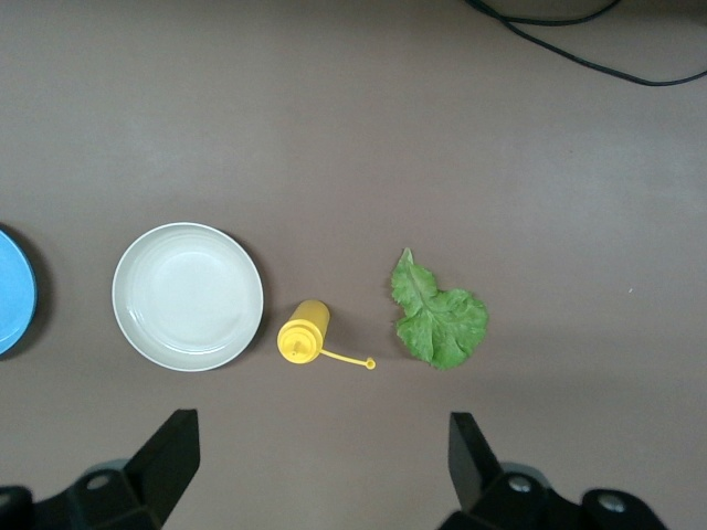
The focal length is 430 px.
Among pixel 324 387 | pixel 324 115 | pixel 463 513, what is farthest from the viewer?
pixel 324 387

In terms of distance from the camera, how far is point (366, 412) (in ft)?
1.982

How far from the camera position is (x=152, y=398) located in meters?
0.600

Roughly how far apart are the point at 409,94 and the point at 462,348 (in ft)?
1.136

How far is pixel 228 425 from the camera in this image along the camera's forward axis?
1.985ft

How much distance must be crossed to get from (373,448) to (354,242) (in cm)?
29.7

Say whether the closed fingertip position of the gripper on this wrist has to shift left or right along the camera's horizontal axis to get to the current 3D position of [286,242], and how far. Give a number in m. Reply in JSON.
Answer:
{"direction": "left", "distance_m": 0.083}

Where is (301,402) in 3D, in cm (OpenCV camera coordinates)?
(-7.8, 19.1, 60.2)

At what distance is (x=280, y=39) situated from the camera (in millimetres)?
547

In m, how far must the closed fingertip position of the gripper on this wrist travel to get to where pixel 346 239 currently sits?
0.425

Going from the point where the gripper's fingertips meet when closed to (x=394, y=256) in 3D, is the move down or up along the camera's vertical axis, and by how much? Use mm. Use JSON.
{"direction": "up", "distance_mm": 74}

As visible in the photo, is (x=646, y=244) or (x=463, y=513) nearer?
(x=463, y=513)

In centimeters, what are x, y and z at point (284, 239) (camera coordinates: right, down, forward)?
(-9.7, -3.8, 57.7)

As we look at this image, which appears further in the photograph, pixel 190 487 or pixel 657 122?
pixel 190 487

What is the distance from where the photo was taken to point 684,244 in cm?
57.9

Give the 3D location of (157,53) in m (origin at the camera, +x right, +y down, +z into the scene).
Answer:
(-0.257, -0.277, 0.548)

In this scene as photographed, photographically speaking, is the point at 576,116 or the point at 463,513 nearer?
the point at 463,513

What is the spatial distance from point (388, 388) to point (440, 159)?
1.055ft

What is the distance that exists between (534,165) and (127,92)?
1.785 feet

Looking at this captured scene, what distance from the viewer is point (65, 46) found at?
54.7 cm

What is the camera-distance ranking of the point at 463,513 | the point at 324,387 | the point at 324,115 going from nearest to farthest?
1. the point at 463,513
2. the point at 324,115
3. the point at 324,387

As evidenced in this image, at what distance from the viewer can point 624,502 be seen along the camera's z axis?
9.4cm

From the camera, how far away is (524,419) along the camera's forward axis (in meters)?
0.606

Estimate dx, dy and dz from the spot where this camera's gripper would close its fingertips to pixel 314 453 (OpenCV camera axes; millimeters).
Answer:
(-49, 207, 446)

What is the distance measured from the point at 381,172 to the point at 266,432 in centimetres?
39.7

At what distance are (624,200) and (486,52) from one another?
0.889 ft

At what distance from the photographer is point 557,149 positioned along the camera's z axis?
1.853 feet
